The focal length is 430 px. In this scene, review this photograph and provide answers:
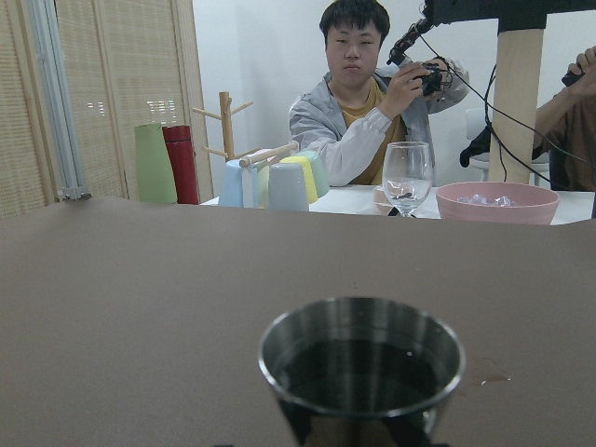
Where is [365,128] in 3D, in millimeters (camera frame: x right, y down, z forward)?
(178, -259, 1154)

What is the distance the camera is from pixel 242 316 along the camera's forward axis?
357 millimetres

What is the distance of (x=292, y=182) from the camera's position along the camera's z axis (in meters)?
0.73

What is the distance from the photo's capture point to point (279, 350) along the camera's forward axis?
0.11 m

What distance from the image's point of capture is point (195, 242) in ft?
1.79

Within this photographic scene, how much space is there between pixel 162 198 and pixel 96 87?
890 mm

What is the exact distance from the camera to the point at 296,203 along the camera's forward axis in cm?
73.8

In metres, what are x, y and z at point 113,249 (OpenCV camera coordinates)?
(-0.229, 0.029, 0.535)

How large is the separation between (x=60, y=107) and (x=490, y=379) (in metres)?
0.78

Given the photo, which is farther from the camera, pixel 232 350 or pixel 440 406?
pixel 232 350

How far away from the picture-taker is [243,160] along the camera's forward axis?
2.386ft

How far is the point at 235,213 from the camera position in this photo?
66.9cm

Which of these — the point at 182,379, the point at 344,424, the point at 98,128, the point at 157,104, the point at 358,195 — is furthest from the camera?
the point at 157,104

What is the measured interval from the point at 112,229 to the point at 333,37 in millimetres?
858

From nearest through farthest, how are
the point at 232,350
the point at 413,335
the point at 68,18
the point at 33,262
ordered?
the point at 413,335
the point at 232,350
the point at 33,262
the point at 68,18

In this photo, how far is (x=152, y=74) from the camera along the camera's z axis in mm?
1731

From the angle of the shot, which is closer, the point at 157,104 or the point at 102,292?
the point at 102,292

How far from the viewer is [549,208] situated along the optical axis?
0.67m

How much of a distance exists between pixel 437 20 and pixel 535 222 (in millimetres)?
641

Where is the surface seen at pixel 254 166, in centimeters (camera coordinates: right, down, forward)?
(-7.8, -10.7, 77.4)

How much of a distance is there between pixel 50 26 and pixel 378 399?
844mm

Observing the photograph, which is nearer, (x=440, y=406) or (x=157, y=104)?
(x=440, y=406)

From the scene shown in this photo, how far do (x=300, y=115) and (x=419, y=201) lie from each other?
71.7 centimetres
